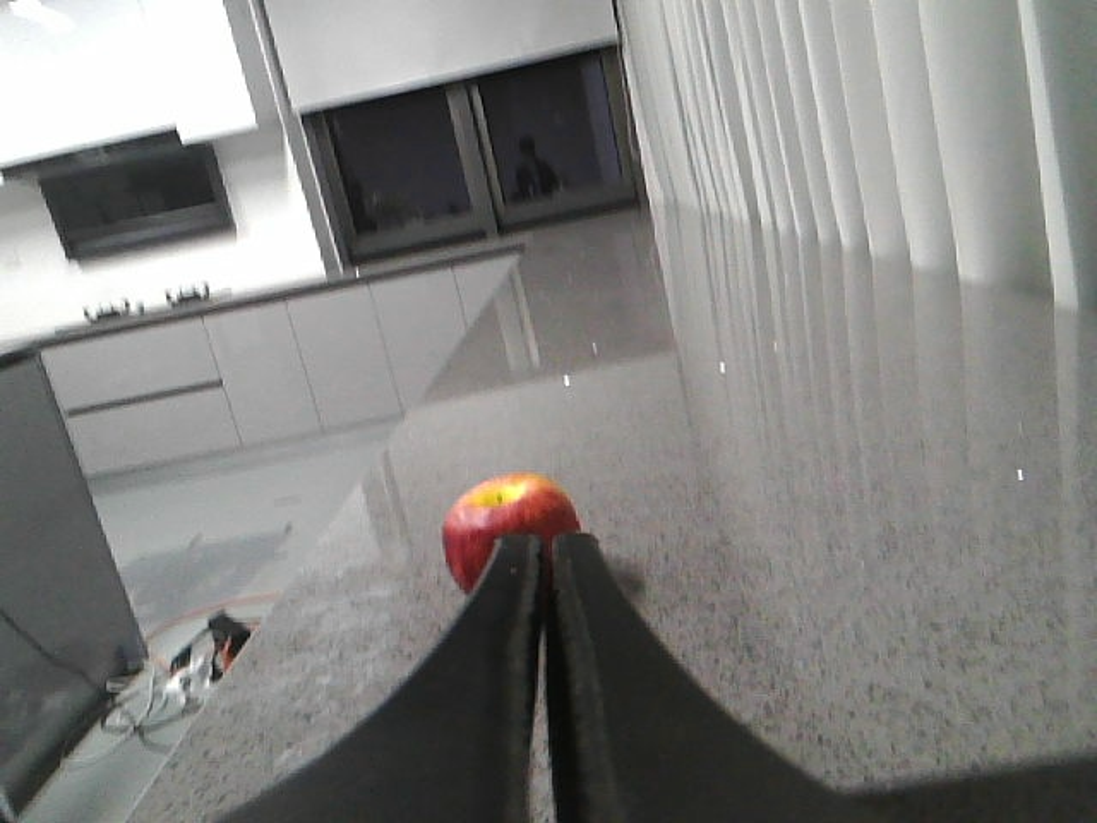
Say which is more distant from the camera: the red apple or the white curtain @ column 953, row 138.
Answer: Comparing how far the red apple and the white curtain @ column 953, row 138 are from the camera, the farther is the white curtain.
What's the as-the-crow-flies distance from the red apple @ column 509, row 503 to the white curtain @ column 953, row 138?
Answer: The estimated distance from the white curtain @ column 953, row 138 to the red apple @ column 509, row 503 is 71.1 cm.
